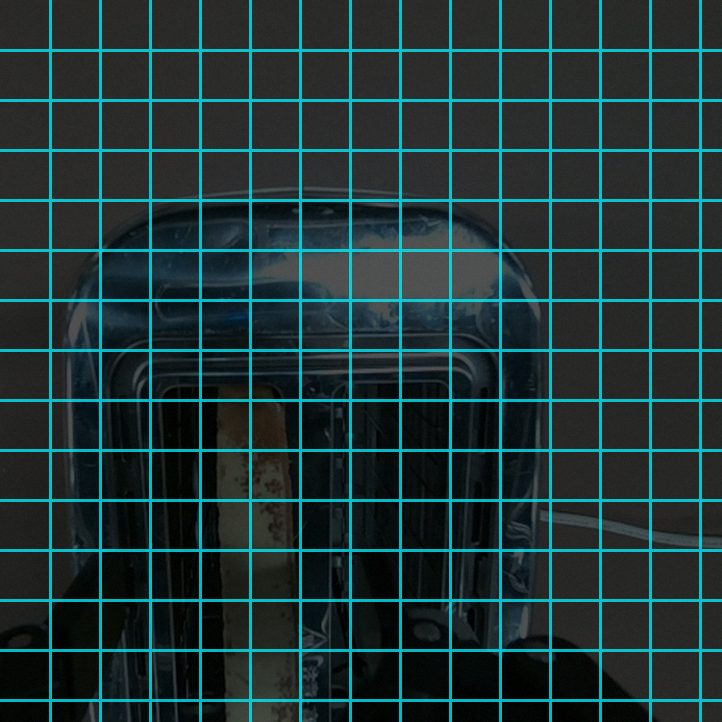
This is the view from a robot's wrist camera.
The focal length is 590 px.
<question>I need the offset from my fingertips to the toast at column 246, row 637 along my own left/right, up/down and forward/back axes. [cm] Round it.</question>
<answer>0 cm to the right, 1 cm down and 2 cm back.</answer>
